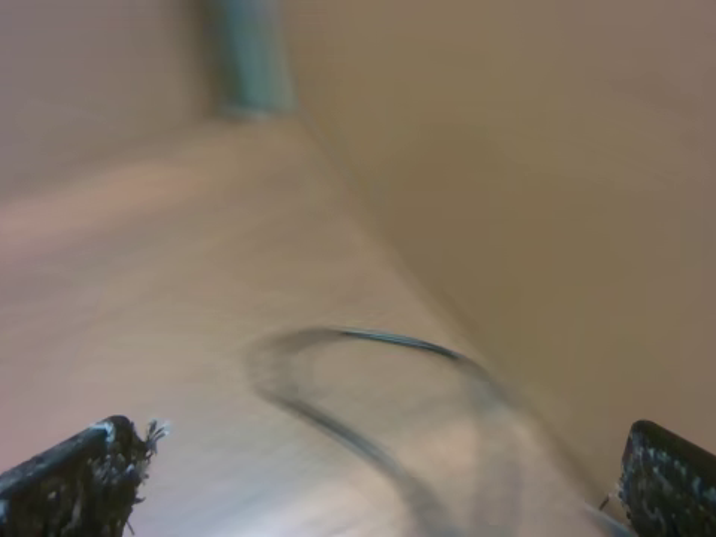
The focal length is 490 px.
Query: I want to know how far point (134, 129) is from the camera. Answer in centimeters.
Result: about 48cm
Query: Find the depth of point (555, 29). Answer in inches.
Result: about 8in
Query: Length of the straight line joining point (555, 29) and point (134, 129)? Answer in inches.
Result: about 16in
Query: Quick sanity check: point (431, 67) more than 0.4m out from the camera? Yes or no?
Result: no
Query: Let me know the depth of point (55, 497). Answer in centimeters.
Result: about 7cm
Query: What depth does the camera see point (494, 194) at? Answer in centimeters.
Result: about 28cm
